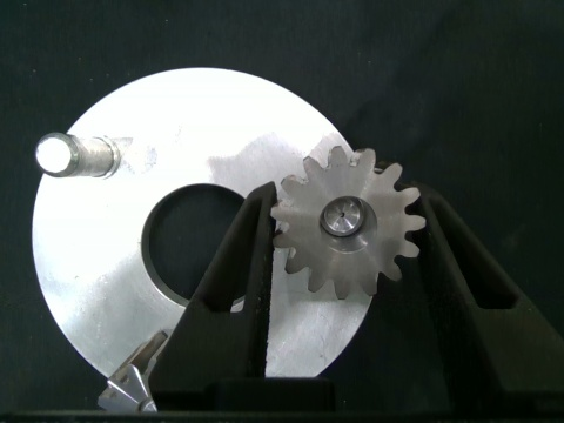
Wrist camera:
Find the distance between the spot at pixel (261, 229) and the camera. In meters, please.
0.098 meters
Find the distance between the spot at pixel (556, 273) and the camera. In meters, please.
0.149 meters
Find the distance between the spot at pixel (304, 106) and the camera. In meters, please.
0.144 meters
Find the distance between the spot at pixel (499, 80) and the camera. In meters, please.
0.143 meters
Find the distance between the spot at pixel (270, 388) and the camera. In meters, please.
0.061 meters
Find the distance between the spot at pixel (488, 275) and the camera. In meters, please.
0.082 meters
